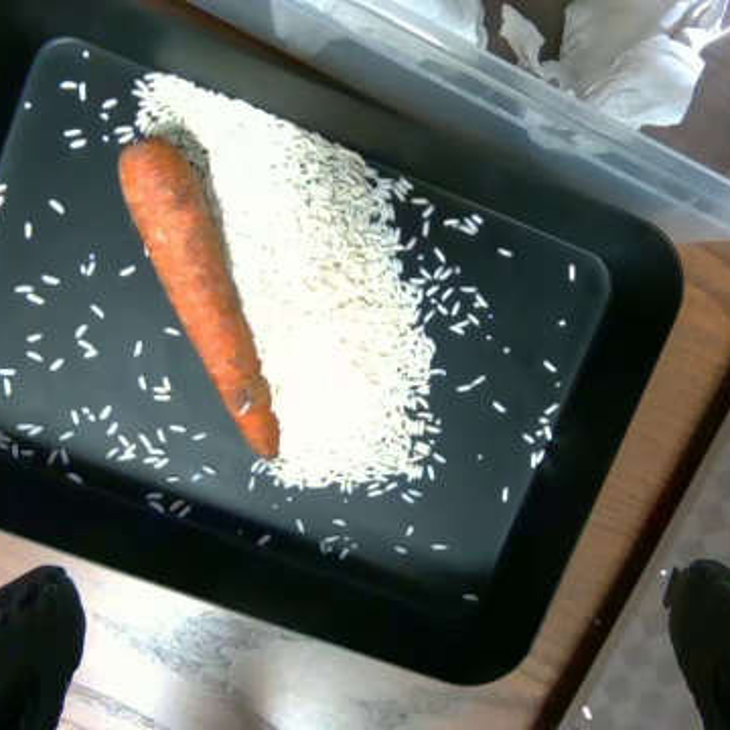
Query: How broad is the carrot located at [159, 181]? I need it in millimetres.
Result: I'd say 24 millimetres.
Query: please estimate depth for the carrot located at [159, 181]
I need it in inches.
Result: About 9.3 inches.
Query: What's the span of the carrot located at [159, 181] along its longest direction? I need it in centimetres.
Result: Probably 12.8 centimetres.
